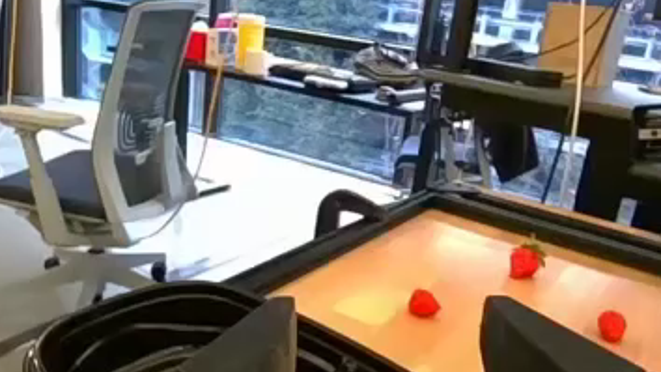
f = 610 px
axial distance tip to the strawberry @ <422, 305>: 369 mm
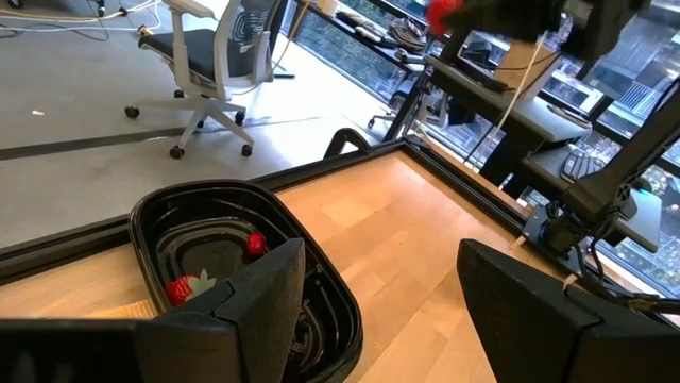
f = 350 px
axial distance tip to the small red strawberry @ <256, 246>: 225 mm
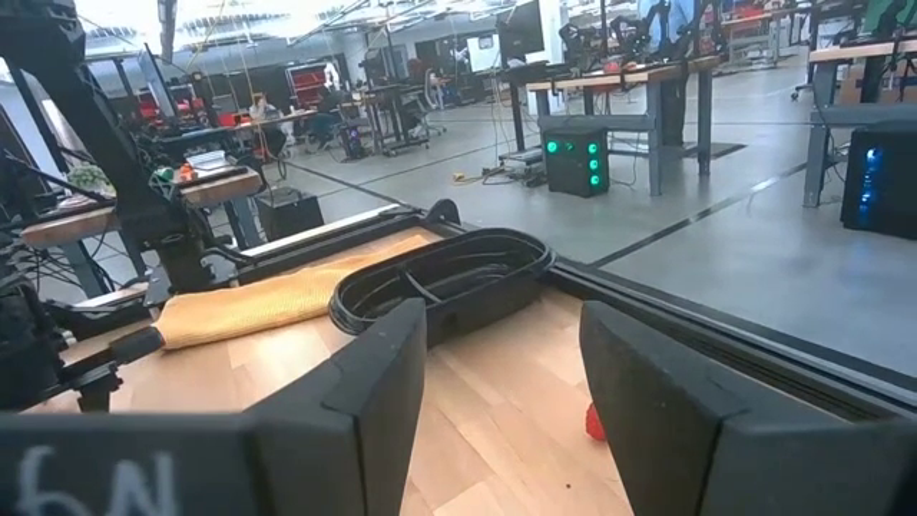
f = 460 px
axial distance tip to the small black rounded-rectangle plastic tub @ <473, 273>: 415 mm
